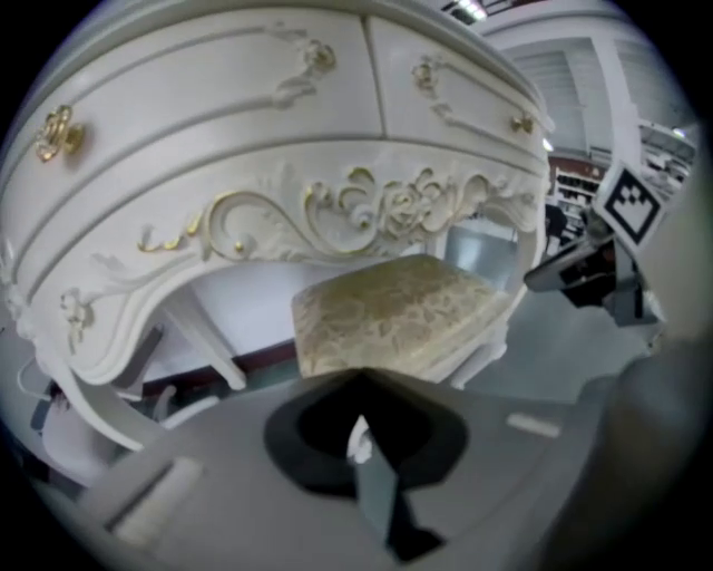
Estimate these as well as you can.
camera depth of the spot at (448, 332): 0.178 metres
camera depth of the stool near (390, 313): 0.212 metres
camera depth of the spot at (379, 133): 0.088 metres
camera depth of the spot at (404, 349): 0.168 metres
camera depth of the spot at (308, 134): 0.074 metres
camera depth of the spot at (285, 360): 0.650 metres
